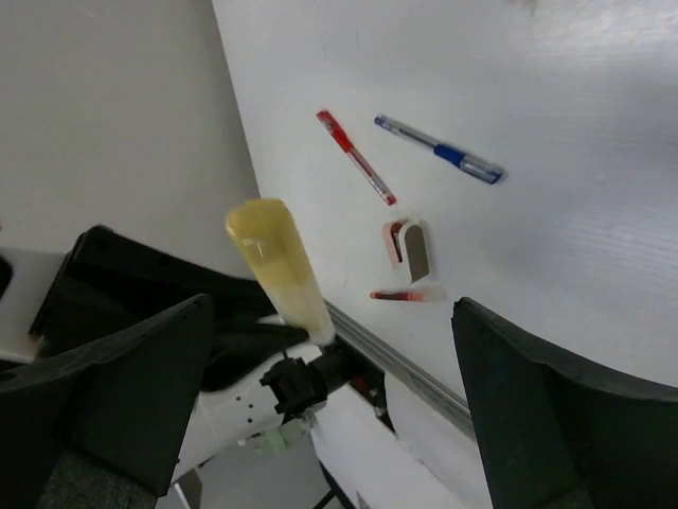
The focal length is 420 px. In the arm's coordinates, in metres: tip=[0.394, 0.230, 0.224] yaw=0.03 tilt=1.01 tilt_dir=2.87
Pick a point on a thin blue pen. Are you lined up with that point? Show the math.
Thin blue pen: pixel (471, 164)
Spot straight below the gripper: (631, 173)
Gap right in the image ≈ -0.110 m
Gap up in the image ≈ -0.033 m, ignoring height (the point only appears above the landing spot because of the viewpoint)
Image right, in the arm's axes = (cos(yaw), sin(yaw)) = (cos(0.03), sin(0.03)) = (1.000, 0.030)
Image up, in the arm's axes = (-sin(yaw), cos(yaw)) = (-0.030, 1.000)
Move = gap right × image right + gap up × image up = -0.110 × (1.000, 0.030) + (-0.033) × (-0.030, 1.000) = (-0.109, -0.036) m
Goal = tip + move = (0.394, 0.230) + (-0.109, -0.036) = (0.285, 0.194) m
Distance to move = √((-0.109)² + (-0.036)²) = 0.115 m
Lined up (within 0.02 m)? 0.115 ≥ 0.02, so no
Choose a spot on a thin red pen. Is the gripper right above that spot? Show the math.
Thin red pen: pixel (323, 116)
Spot straight below the gripper: (631, 173)
Gap right in the image ≈ -0.329 m
Gap up in the image ≈ -0.048 m, ignoring height (the point only appears above the landing spot because of the viewpoint)
Image right, in the arm's axes = (cos(yaw), sin(yaw)) = (cos(0.03), sin(0.03)) = (1.000, 0.030)
Image up, in the arm's axes = (-sin(yaw), cos(yaw)) = (-0.030, 1.000)
Move = gap right × image right + gap up × image up = -0.329 × (1.000, 0.030) + (-0.048) × (-0.030, 1.000) = (-0.328, -0.058) m
Goal = tip + move = (0.394, 0.230) + (-0.328, -0.058) = (0.066, 0.172) m
Distance to move = √((-0.328)² + (-0.058)²) = 0.333 m
Lined up (within 0.02 m)? 0.333 ≥ 0.02, so no
